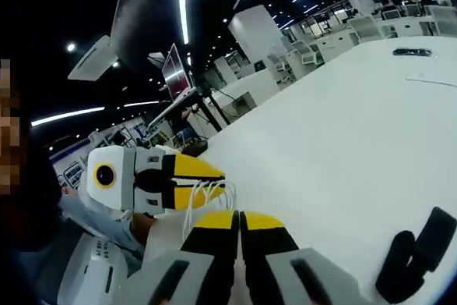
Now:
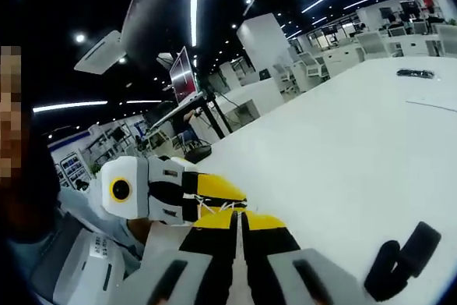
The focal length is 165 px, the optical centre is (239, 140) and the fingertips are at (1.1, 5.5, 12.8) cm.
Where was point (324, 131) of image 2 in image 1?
[320, 115]
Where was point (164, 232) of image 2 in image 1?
[162, 231]
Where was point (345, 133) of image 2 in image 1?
[343, 115]
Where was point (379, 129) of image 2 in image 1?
[379, 109]
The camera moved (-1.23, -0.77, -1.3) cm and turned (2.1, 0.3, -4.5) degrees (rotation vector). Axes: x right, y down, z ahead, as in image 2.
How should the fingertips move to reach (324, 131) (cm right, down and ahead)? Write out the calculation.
Match in image 1: (320, 115)
Lens distortion: small
With the camera's turn undone = (320, 115) rotated by (-2.1, -0.3, 4.5) degrees = (320, 128)
Parallax in x = 320 − 324 = -4 px, too small to triangulate
Depth by eye ≈ 29.9 cm
Right of the camera ≈ 17.1 cm
Down from the camera ≈ -1.8 cm
Offset = (right, down, depth) − fingertips = (17.1, -1.8, 29.9) − (1.1, 5.5, 12.8) = (16.0, -7.3, 17.1) cm
Between the fingers? no
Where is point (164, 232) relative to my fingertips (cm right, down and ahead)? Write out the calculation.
Match in image 1: (162, 231)
Lens distortion: too large to triangulate
Depth by eye ≈ 23.7 cm
Right of the camera ≈ -13.2 cm
Down from the camera ≈ 16.2 cm
Offset = (right, down, depth) − fingertips = (-13.2, 16.2, 23.7) − (1.1, 5.5, 12.8) = (-14.3, 10.7, 10.9) cm
Between the fingers? no
